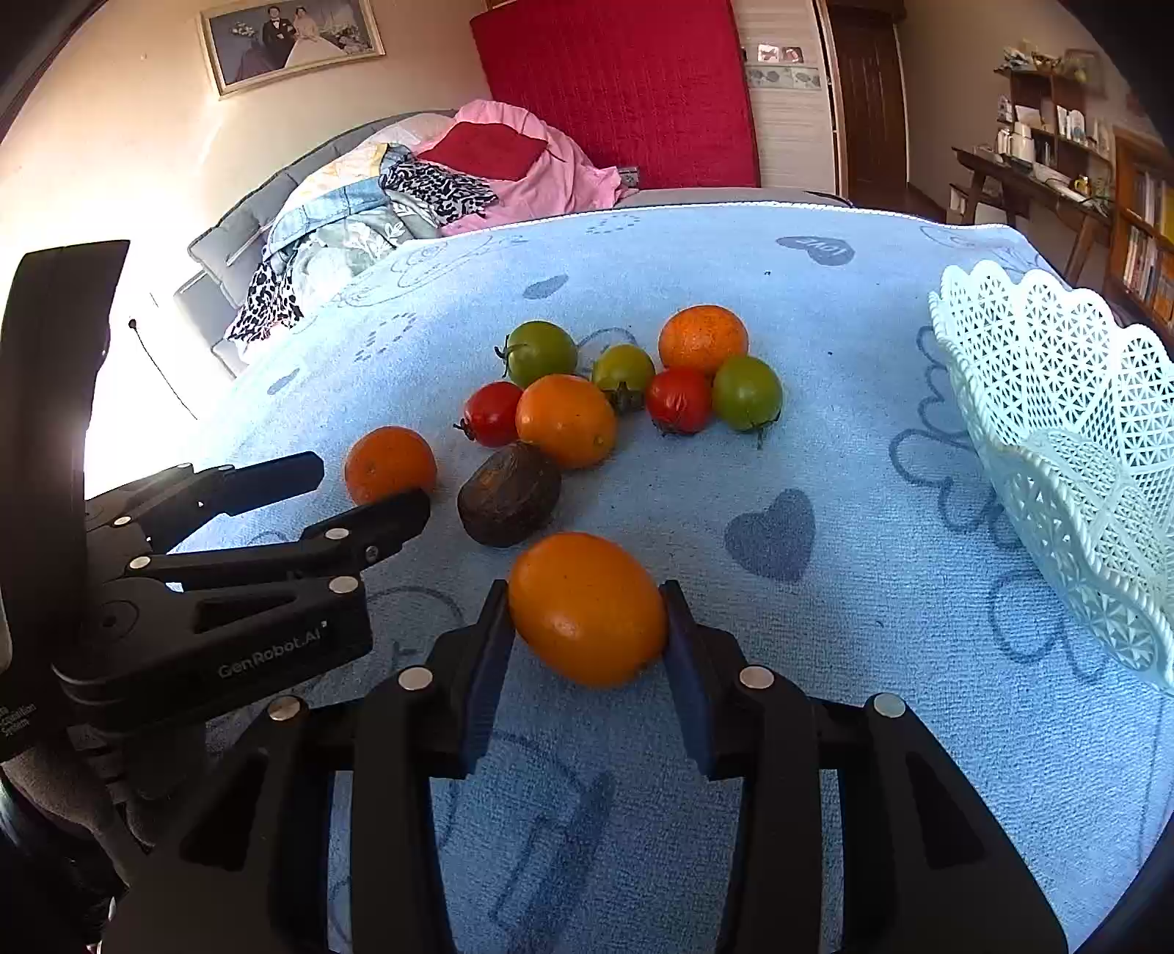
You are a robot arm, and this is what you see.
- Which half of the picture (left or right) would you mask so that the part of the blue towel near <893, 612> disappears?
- right
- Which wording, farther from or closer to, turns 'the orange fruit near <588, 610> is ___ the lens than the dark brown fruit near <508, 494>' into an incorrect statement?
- farther from
